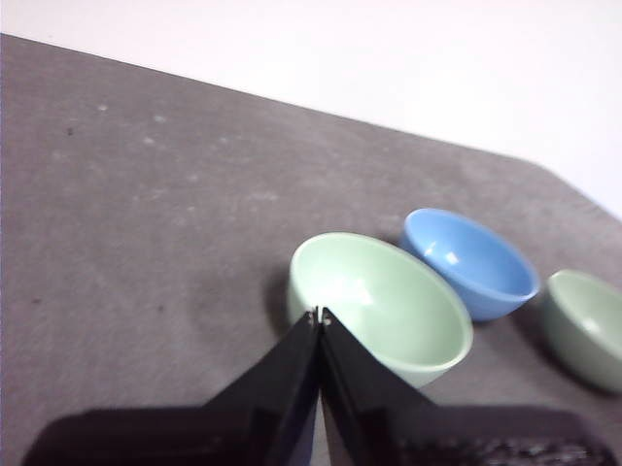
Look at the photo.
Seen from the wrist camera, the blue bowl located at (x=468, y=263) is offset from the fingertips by 7 in to the right.
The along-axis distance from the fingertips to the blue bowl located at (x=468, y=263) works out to 13 in.
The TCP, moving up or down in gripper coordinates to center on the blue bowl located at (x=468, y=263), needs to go 5 in down.
